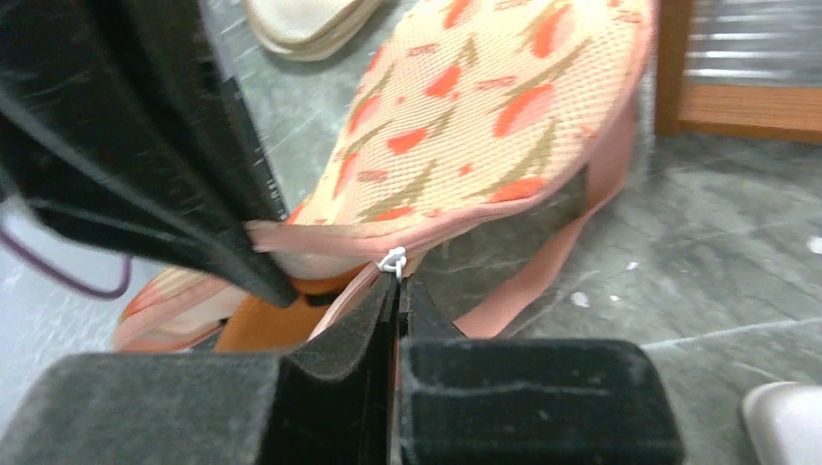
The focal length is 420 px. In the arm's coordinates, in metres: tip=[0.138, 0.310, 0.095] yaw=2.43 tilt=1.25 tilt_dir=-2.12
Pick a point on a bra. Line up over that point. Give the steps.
Bra: pixel (454, 131)
Spot straight below the gripper: (478, 314)
Offset right in the image: about 0.011 m (as if seen from straight overhead; perspective puts the point's pixel left of the landing spot)
Offset up in the image: about 0.074 m
Image right, in the arm's axes = (cos(yaw), sin(yaw)) = (cos(2.43), sin(2.43)) = (-0.757, 0.653)
Image up, in the arm's axes = (-sin(yaw), cos(yaw)) = (-0.653, -0.757)
Move = offset right * image right + offset up * image up = 0.011 * (-0.757, 0.653) + 0.074 * (-0.653, -0.757) = (-0.057, -0.049) m
Goal = tip + move = (0.138, 0.310) + (-0.057, -0.049) = (0.081, 0.261) m
Length of the move = sqrt((-0.057)^2 + (-0.049)^2) = 0.075 m
Lined up before moving (within 0.02 m)? 0.075 >= 0.02, so no
